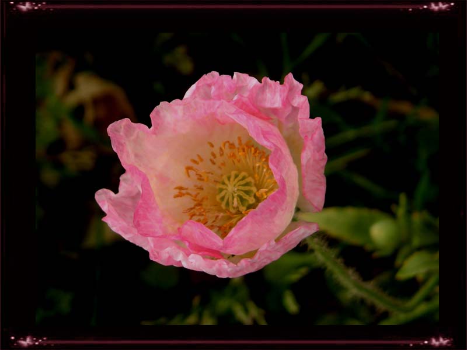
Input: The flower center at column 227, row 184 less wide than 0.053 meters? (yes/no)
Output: yes
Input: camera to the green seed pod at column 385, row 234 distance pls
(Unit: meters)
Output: It's about 0.303 meters away.
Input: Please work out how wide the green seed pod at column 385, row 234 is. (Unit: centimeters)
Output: I'd estimate 1.0 centimeters.
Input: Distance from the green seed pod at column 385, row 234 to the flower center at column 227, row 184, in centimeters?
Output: About 6.0 centimeters.
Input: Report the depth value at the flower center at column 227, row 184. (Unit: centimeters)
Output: 28.0 centimeters.
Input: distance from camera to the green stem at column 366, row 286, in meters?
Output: Its depth is about 0.293 meters.
